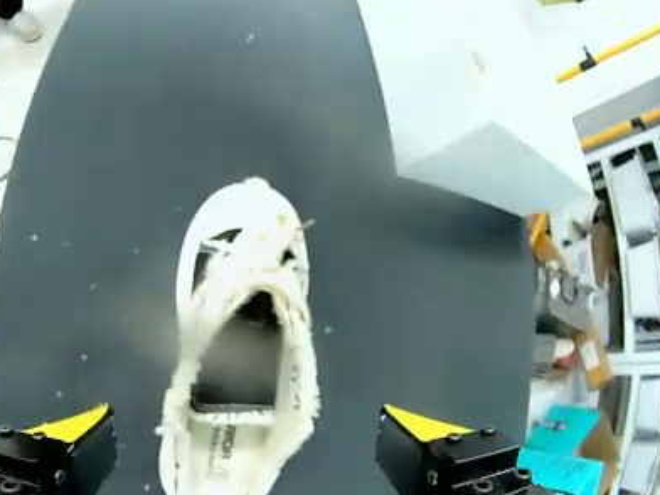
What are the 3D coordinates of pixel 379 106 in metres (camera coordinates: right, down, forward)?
(0.066, -0.171, 0.411)

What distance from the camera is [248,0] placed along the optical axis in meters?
0.360

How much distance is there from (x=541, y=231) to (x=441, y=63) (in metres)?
1.998

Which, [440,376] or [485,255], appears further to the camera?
[485,255]

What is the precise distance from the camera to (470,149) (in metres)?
0.331

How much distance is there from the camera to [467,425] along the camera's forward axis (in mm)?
386

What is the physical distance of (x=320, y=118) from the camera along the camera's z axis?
36.1 cm

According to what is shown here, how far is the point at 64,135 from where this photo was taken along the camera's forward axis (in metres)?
0.230

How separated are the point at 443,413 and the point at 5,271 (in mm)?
455

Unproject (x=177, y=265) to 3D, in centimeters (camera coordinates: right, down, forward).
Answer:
(-11.7, 1.2, 25.7)

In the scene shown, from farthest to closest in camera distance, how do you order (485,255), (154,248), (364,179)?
(485,255), (364,179), (154,248)

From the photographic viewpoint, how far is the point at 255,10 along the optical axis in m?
0.360

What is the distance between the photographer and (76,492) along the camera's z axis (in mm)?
57

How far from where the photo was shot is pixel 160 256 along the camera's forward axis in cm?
25.2

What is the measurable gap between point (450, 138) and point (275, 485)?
1.164ft

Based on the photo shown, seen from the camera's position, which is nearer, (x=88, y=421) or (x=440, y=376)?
(x=88, y=421)

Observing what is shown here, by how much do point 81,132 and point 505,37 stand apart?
1.659 feet

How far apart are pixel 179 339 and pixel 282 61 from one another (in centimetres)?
30.6

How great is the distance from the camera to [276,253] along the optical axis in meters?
0.222

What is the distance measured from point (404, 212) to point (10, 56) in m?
1.440

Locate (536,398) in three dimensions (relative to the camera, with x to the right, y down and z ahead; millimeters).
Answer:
(1038, 660, 1402)

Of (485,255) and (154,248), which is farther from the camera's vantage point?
(485,255)

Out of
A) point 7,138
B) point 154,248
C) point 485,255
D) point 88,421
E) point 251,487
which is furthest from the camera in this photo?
point 7,138
